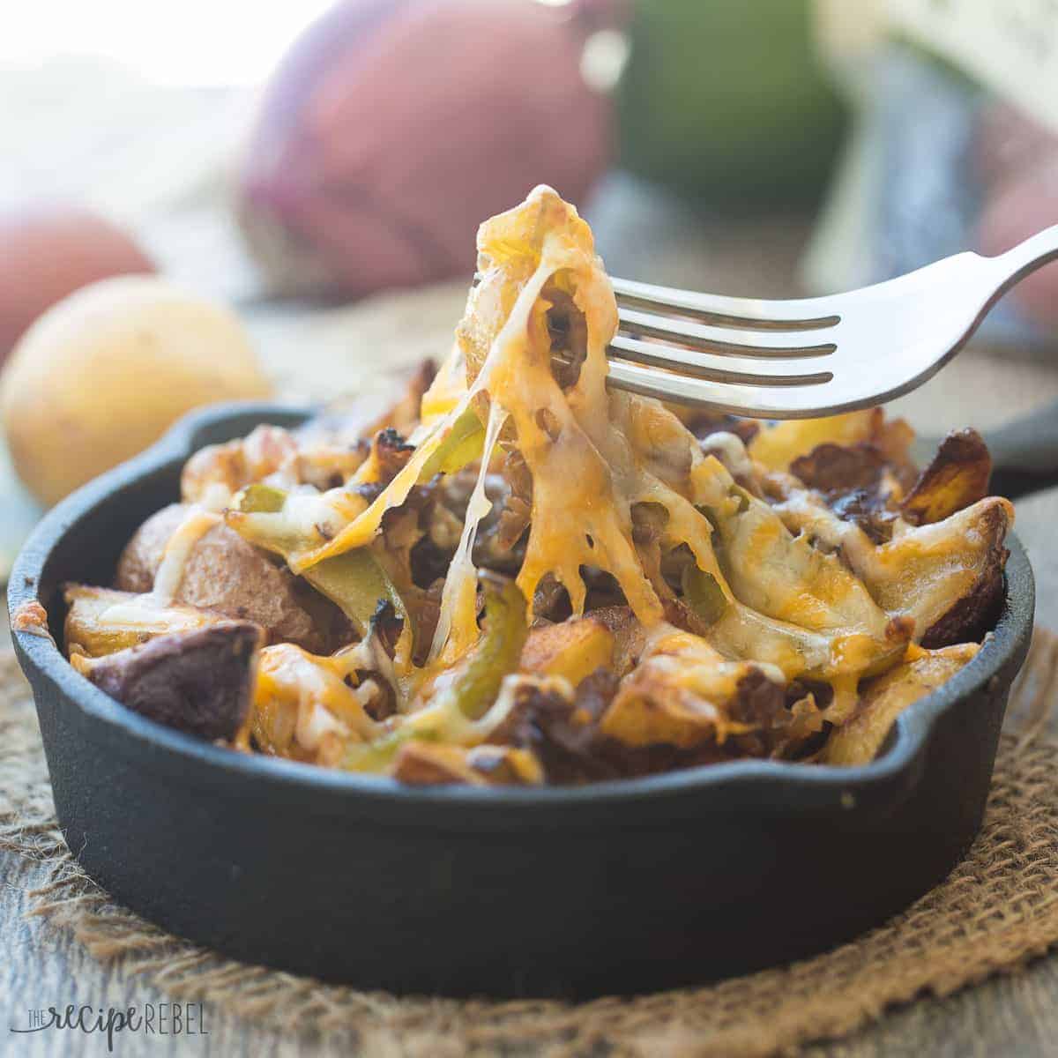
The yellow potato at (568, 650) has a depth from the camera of 34.6 centimeters.
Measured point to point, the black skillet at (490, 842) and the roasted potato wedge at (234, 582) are 8.9 centimeters apart.
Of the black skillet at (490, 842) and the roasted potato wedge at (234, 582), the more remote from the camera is the roasted potato wedge.
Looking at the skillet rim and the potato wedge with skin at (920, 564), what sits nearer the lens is the skillet rim.
